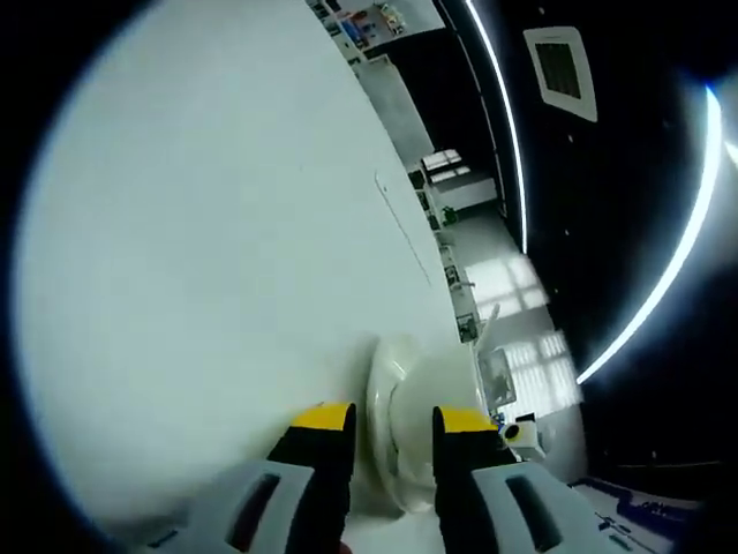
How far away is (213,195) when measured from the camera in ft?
0.255

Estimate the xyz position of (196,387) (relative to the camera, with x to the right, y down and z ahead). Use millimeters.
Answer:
(-61, 29, 55)

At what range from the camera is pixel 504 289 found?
4894 millimetres

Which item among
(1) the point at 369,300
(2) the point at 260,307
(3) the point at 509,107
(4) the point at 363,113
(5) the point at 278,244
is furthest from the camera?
(3) the point at 509,107

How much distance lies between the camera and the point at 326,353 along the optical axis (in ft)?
0.428

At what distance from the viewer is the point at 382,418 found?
0.130m

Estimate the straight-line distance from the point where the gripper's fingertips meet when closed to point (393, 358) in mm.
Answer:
51

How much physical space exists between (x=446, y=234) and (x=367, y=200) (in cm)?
365.7

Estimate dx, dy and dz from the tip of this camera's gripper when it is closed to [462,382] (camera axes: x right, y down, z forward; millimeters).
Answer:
(45, -1, 4)

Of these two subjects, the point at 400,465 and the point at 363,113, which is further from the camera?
the point at 363,113

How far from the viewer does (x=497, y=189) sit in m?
5.424

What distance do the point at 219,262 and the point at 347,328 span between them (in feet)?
0.319

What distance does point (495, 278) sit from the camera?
5.121m

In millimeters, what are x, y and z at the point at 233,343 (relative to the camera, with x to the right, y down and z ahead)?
(-57, 17, 76)

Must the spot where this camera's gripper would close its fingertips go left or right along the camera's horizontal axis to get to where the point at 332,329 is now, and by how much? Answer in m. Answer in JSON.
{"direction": "left", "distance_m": 0.031}

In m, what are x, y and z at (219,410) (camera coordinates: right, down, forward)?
(-0.056, 0.038, 0.060)

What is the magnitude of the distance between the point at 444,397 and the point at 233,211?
0.144 metres

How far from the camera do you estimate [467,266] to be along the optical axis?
220.92 inches

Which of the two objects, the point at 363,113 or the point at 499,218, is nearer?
the point at 363,113

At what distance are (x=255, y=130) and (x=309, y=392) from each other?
0.506 feet

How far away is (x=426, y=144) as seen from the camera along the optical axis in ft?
2.951

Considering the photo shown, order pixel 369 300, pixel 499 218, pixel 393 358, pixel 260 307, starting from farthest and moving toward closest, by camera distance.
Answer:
pixel 499 218, pixel 369 300, pixel 393 358, pixel 260 307

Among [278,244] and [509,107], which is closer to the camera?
[278,244]

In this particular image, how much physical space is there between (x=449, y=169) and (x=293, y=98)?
606.4 centimetres

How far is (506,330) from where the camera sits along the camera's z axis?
14.556 ft

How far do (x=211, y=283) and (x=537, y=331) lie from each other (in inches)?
199.99

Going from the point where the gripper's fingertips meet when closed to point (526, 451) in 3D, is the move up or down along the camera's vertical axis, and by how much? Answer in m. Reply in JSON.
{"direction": "down", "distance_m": 0.136}
